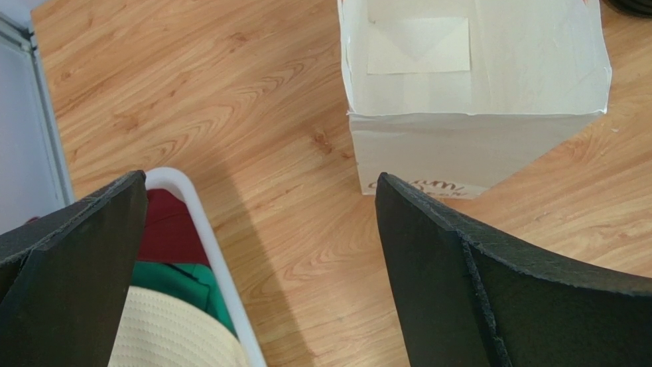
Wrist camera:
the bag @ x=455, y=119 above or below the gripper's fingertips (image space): Above.
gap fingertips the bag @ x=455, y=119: 4 in.
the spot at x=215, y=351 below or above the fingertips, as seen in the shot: Below.
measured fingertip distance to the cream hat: 10 in.
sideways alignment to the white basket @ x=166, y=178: 4 in left.
